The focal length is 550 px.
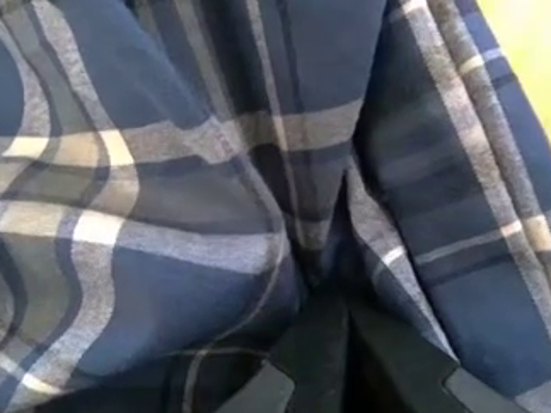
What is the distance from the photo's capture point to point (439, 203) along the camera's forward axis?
0.09 m

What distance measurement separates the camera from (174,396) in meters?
0.10

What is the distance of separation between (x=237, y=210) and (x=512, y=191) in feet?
0.15

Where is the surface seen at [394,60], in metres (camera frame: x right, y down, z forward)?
(0.020, -0.024, 0.092)

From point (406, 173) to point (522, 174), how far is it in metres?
0.02

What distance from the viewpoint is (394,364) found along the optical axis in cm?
7.3

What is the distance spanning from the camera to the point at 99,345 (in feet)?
0.29

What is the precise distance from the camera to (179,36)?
0.10m

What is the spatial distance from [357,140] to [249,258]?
28mm

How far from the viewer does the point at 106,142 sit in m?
0.09

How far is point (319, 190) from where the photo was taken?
0.309 feet

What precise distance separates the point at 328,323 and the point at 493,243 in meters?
0.03

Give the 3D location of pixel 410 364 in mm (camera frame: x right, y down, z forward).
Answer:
(18, 21, 72)

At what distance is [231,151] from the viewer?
0.09 meters

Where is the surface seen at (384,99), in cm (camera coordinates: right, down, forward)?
(1.8, -1.8, 9.3)

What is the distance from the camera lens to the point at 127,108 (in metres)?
0.09

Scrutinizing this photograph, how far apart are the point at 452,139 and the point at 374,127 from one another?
0.51 inches
